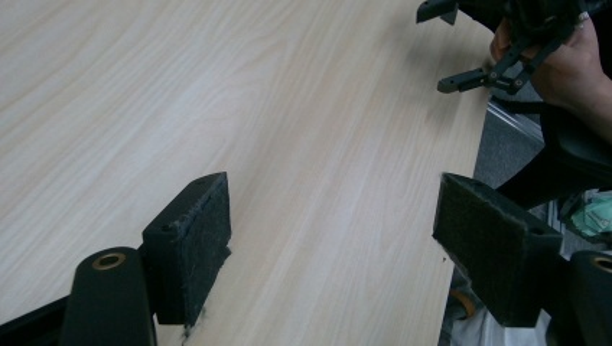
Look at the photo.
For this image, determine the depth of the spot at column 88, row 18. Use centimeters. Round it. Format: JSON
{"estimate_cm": 26}

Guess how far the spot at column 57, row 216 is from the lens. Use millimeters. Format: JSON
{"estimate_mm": 206}

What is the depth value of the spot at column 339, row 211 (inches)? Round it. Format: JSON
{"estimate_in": 10}

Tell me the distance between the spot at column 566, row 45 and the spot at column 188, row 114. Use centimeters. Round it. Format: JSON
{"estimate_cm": 37}

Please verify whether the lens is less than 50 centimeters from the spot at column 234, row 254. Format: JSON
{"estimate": true}

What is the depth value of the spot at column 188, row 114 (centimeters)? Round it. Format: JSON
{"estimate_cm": 26}

